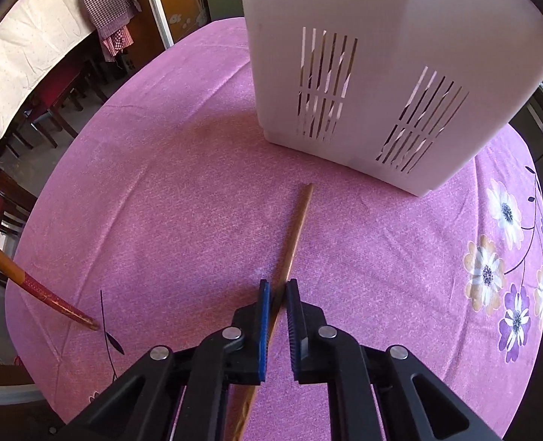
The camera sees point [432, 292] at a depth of 11.9 cm.
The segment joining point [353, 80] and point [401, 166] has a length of 6.3 cm.
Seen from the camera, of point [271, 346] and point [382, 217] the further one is point [382, 217].
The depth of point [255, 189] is 14.9 cm.
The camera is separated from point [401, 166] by 12.3 cm.
